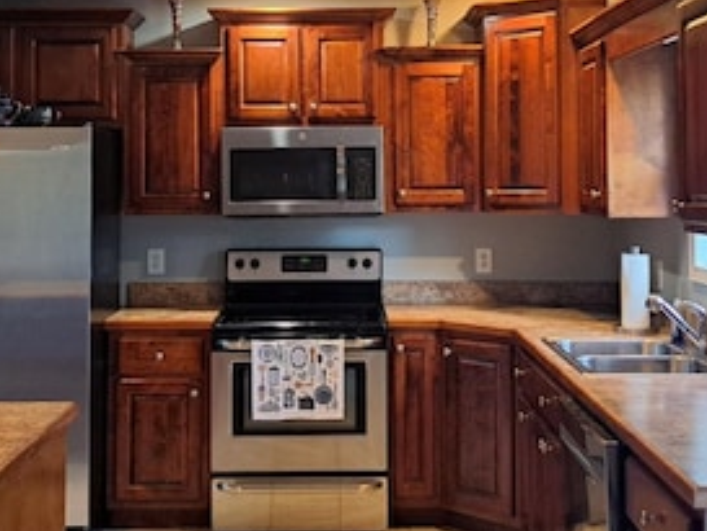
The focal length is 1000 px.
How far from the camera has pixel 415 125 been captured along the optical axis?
4.49m

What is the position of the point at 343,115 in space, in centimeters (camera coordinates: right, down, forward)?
(-5, -69, 449)

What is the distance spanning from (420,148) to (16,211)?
1757mm

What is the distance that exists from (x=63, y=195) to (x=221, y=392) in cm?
104

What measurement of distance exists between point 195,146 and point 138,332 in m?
0.87

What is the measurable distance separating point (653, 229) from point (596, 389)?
152 centimetres

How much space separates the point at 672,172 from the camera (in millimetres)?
3534

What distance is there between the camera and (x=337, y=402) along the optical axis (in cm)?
426

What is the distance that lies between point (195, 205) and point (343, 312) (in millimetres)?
831

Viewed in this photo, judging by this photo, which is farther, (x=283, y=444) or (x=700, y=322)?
(x=283, y=444)

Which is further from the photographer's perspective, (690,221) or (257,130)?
(257,130)

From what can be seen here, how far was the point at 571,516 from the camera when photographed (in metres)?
3.12

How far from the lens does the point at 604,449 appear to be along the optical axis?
2.58 metres

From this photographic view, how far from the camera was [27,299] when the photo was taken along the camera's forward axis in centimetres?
407

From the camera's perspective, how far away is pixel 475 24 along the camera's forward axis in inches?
176

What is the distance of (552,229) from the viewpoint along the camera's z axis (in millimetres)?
4790

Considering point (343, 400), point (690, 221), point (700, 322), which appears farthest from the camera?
point (343, 400)

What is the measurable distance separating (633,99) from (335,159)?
1360 millimetres

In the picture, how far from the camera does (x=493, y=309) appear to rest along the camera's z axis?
4.71m

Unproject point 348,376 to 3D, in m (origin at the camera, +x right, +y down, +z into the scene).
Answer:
(-0.02, 0.46, 4.27)

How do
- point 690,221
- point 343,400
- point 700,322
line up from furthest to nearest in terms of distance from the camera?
1. point 343,400
2. point 700,322
3. point 690,221

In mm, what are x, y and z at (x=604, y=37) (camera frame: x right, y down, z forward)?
(932, -847, 3639)

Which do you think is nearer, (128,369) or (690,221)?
(690,221)
